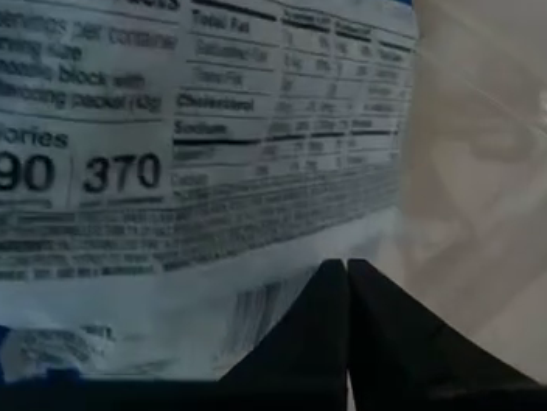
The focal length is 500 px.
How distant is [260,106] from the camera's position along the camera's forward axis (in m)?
0.094

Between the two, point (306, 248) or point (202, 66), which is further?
point (306, 248)

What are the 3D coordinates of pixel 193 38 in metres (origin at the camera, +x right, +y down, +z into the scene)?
(-0.013, -0.027, 0.081)

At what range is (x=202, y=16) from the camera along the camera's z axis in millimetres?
81

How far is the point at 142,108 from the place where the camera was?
3.18 inches

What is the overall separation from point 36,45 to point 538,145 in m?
0.150

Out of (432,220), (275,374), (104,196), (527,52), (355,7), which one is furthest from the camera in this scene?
(432,220)

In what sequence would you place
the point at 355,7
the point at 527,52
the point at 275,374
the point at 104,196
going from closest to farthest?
the point at 275,374 → the point at 104,196 → the point at 355,7 → the point at 527,52

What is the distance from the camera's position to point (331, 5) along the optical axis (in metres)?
0.099

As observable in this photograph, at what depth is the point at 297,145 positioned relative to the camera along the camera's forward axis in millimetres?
102

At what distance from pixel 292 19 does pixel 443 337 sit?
6.1 cm

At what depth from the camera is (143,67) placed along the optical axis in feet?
0.257

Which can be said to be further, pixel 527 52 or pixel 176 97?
pixel 527 52

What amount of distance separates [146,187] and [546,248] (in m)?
0.147

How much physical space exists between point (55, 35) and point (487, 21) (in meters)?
0.129

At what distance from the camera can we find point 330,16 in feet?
0.324

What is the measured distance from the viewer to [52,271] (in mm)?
82

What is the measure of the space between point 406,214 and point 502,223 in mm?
34

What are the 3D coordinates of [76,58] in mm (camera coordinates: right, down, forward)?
(-28, -21, 73)

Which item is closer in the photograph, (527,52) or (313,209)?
(313,209)

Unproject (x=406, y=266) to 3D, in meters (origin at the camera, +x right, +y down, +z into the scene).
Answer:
(0.050, 0.023, 0.185)

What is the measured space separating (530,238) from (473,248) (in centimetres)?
2.0

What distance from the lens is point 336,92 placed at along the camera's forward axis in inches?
4.14
